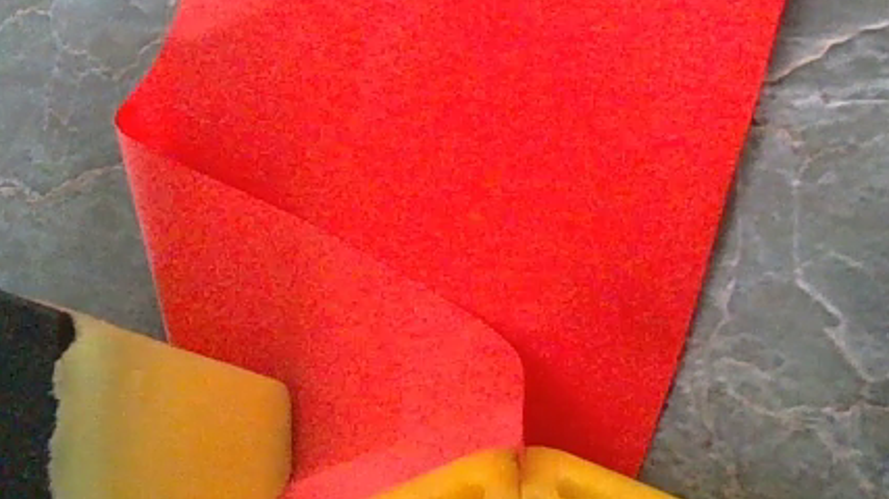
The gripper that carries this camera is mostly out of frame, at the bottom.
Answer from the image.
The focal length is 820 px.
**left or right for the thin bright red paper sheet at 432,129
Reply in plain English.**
Should be left.

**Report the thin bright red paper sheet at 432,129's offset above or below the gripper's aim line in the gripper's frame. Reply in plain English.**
Move 32mm up.

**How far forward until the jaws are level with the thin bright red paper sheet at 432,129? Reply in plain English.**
Still 30mm.

